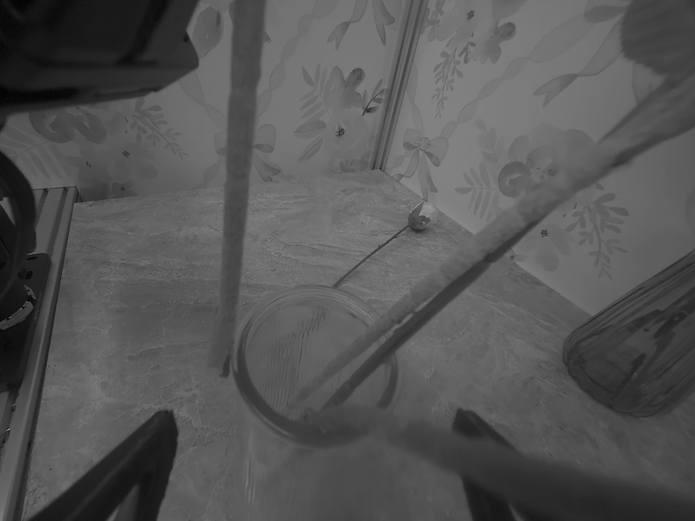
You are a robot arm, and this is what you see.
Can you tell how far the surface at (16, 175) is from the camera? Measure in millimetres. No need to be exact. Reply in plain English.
About 134 millimetres from the camera.
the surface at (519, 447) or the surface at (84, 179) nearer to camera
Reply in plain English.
The surface at (519, 447) is closer.
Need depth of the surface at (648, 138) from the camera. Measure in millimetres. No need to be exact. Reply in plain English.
Roughly 60 millimetres.
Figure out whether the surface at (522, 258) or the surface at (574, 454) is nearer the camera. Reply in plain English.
That's the surface at (574, 454).
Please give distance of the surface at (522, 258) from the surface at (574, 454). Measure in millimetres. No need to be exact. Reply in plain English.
Close to 356 millimetres.
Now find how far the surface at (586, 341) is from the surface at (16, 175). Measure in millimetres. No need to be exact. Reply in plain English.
About 557 millimetres, straight-line.
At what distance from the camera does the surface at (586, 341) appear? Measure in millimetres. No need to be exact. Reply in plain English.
The camera is 402 millimetres from the surface at (586, 341).
